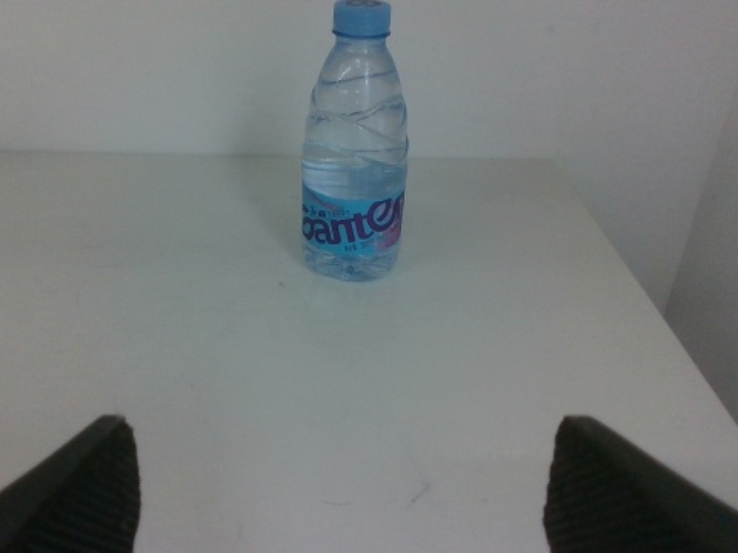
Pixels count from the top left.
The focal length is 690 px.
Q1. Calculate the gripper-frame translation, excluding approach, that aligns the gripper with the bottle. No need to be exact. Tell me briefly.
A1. Move 19 millimetres to the right and 2 millimetres up.

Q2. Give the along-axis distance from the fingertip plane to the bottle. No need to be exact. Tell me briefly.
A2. About 309 millimetres, forward only.

